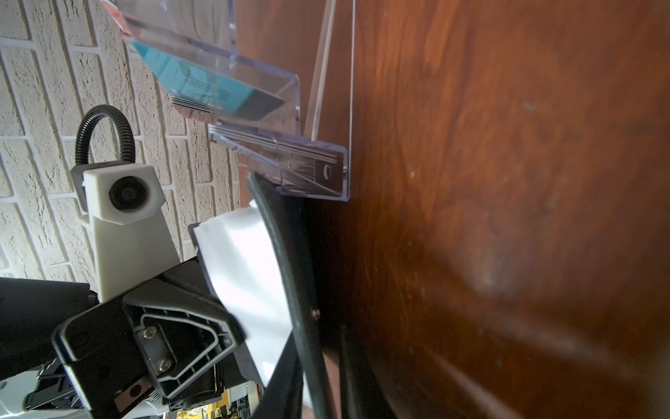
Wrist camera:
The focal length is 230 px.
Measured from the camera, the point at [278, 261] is 7 centimeters away.
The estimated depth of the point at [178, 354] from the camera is 14 centimeters.
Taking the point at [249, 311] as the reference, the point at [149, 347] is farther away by 3 centimeters.
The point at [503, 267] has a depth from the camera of 5 centimeters.
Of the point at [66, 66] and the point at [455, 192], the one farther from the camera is the point at [66, 66].
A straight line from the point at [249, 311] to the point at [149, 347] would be 8 centimeters long.
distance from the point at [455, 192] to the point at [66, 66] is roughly 71 centimeters
